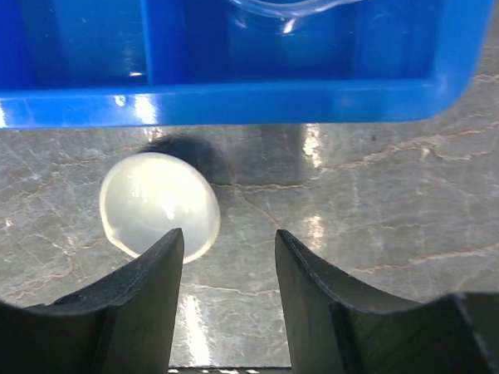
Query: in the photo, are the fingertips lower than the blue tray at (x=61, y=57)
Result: Yes.
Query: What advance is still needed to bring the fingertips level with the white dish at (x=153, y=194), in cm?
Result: The white dish at (x=153, y=194) is 3.1 cm ahead.
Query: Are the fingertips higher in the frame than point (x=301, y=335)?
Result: Yes.
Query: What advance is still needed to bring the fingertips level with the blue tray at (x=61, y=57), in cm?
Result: The blue tray at (x=61, y=57) is 7.9 cm ahead.
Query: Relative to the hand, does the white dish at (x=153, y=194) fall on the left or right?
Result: Left.
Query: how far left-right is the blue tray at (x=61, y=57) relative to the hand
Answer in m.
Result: My estimate is 0.086 m left.
